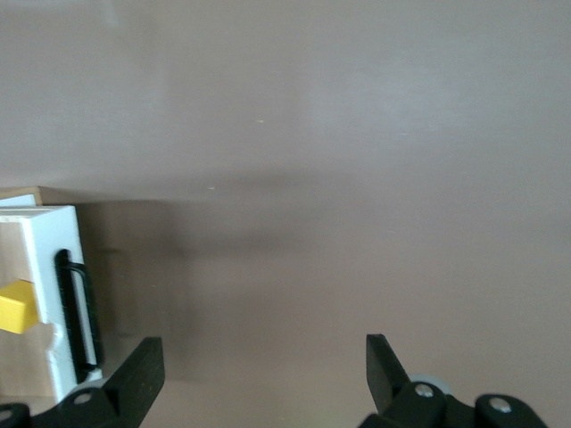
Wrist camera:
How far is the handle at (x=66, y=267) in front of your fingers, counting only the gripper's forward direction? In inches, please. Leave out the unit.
12
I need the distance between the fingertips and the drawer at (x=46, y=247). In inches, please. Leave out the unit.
17
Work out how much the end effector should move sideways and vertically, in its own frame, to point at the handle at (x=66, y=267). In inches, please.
left 11 / down 2
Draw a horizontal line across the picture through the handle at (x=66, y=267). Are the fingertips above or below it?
below
